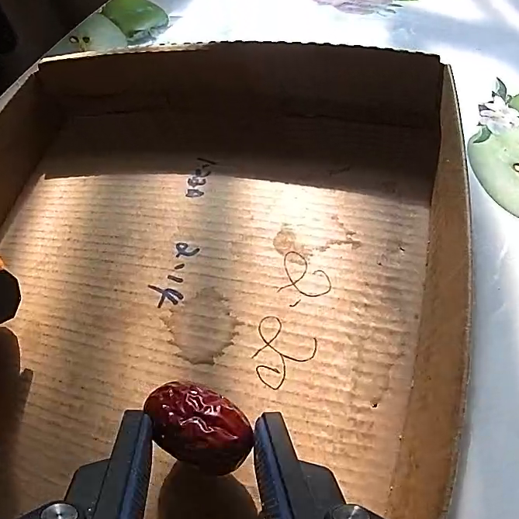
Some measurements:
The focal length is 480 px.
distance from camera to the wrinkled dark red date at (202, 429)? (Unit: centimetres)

11.9 cm

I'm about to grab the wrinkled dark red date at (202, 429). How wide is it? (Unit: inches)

0.8 in

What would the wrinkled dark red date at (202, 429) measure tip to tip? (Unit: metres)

0.031 m

